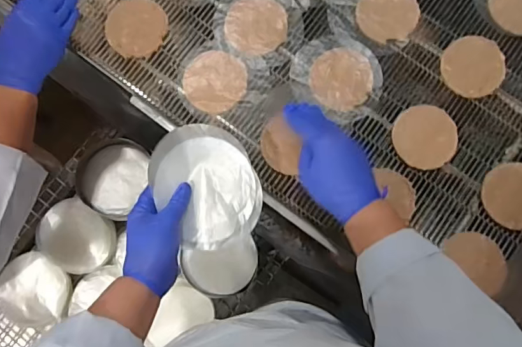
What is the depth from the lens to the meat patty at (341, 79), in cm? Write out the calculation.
Opposite edges: (341, 46), (341, 113)
True span across the line of sight ~ 9.1 cm
Apparent span = 113 - 46 = 67 px
Focal length ~ 440 px
Distance = focal length * true span / apparent span = 440 * 9.1 / 67 = 59.8 cm
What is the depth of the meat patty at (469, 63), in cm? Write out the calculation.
Opposite edges: (439, 69), (507, 69)
True span across the line of sight ~ 9.2 cm
Apparent span = 507 - 439 = 68 px
Distance = focal length * true span / apparent span = 440 * 9.2 / 68 = 59.5 cm
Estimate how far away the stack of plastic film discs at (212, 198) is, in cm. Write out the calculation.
Opposite edges: (205, 124), (205, 251)
True span across the line of sight ~ 15.1 cm
Apparent span = 251 - 124 = 127 px
Distance = focal length * true span / apparent span = 440 * 15.1 / 127 = 52.3 cm
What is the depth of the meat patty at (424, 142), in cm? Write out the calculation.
Opposite edges: (391, 137), (458, 137)
True span across the line of sight ~ 9.0 cm
Apparent span = 458 - 391 = 67 px
Distance = focal length * true span / apparent span = 440 * 9.0 / 67 = 59.1 cm
